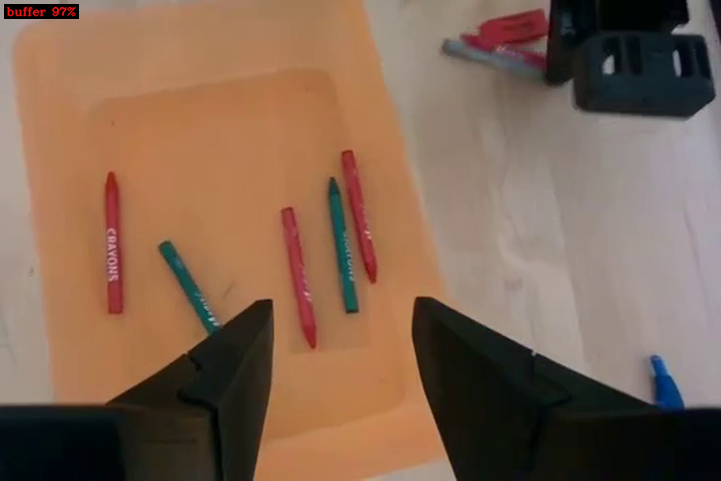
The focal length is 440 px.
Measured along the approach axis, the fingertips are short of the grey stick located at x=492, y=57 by 24.8 centimeters.
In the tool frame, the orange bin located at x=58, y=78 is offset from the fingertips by 17.0 centimeters left, 5.6 centimeters up and 20.7 centimeters forward.
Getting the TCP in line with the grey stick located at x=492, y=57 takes 13.0 centimeters right and 7.1 centimeters up.
